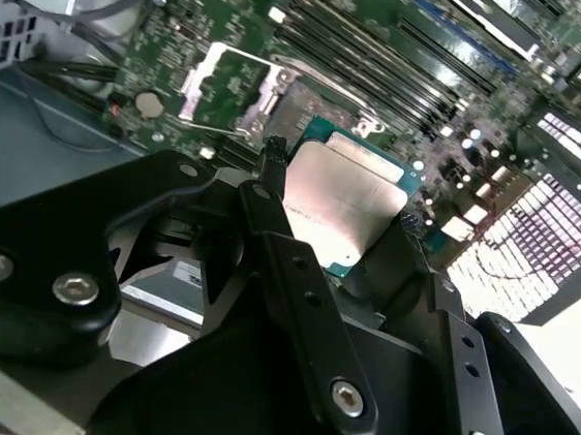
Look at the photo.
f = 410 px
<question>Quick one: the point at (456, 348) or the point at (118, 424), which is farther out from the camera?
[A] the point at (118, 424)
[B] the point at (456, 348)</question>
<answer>B</answer>
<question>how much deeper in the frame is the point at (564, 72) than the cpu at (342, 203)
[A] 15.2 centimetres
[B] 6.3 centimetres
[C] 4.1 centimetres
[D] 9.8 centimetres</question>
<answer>A</answer>
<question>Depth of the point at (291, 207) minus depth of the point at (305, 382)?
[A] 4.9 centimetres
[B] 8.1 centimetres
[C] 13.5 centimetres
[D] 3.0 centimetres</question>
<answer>B</answer>
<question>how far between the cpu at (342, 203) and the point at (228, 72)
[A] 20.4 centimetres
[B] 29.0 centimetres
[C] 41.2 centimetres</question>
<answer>A</answer>
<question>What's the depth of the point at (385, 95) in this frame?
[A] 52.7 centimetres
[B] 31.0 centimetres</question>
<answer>B</answer>
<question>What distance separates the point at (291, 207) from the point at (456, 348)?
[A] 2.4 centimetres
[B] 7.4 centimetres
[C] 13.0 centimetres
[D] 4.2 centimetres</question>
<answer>B</answer>
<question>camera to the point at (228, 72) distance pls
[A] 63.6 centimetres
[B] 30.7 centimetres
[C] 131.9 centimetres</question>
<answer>B</answer>
